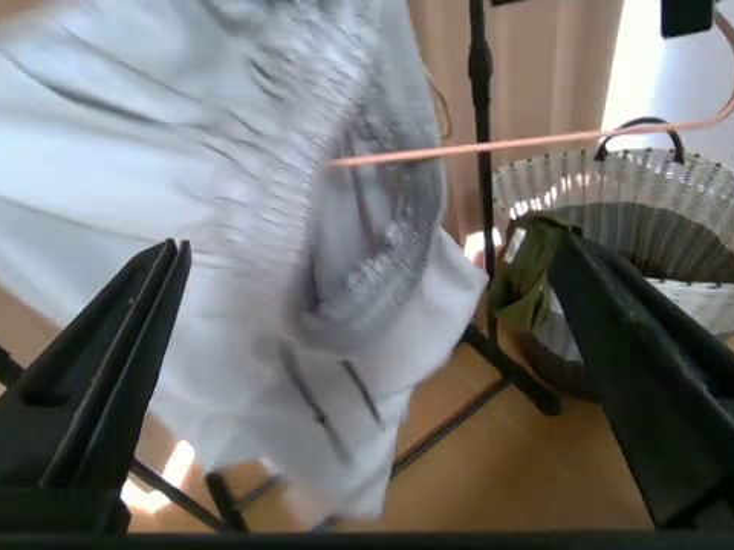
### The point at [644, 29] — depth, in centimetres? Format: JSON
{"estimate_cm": 127.0}

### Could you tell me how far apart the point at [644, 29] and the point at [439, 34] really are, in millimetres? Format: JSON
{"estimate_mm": 621}

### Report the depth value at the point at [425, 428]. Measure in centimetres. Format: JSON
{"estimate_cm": 117.5}

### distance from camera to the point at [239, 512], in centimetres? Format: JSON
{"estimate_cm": 112.4}

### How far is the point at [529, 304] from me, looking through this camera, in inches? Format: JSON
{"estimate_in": 33.6}

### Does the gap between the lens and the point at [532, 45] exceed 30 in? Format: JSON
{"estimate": true}

